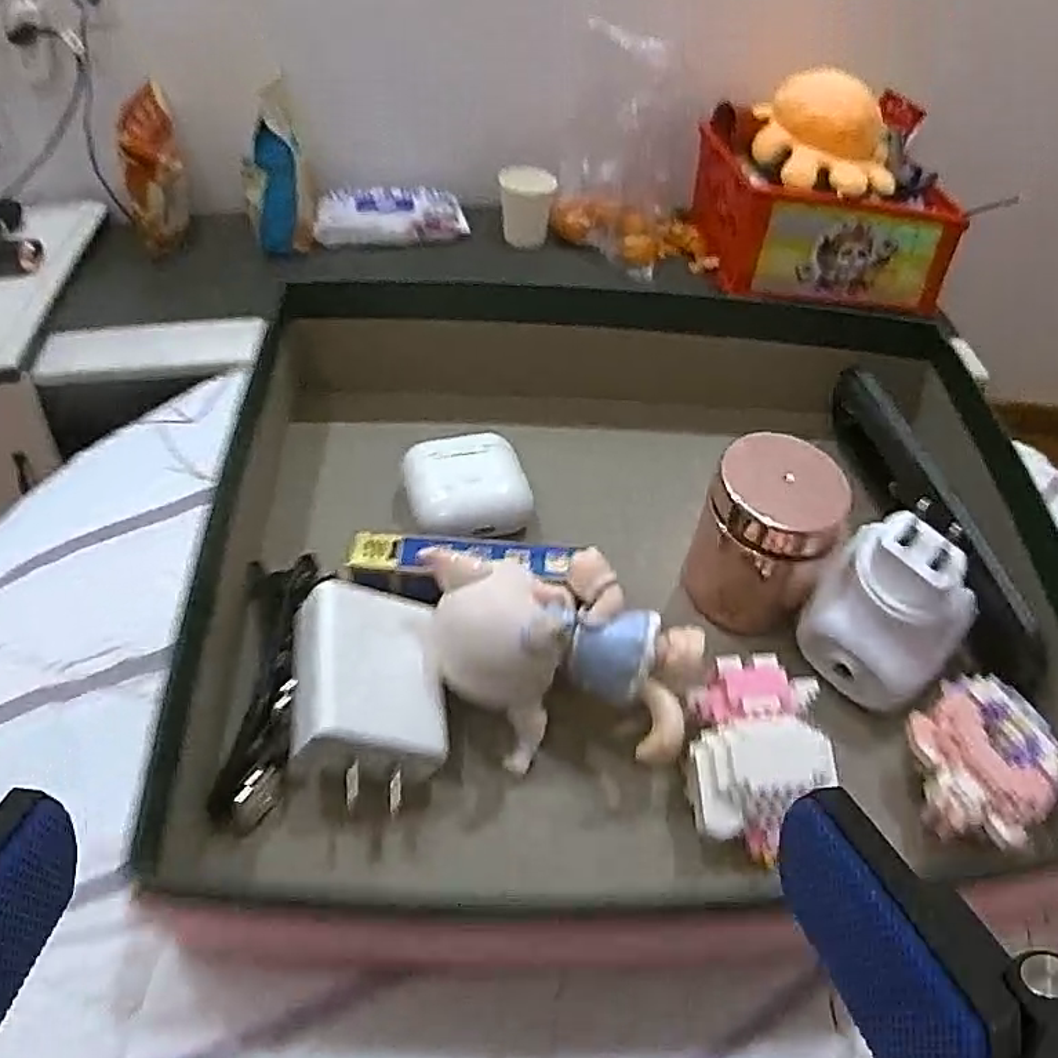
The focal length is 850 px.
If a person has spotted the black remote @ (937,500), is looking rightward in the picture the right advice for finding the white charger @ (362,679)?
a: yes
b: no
b
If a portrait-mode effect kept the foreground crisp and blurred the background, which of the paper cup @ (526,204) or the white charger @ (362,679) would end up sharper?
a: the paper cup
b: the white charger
b
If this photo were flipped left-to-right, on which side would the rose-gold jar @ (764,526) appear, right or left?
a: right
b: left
b
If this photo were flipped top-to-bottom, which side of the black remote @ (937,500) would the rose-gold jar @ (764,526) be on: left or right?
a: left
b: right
a
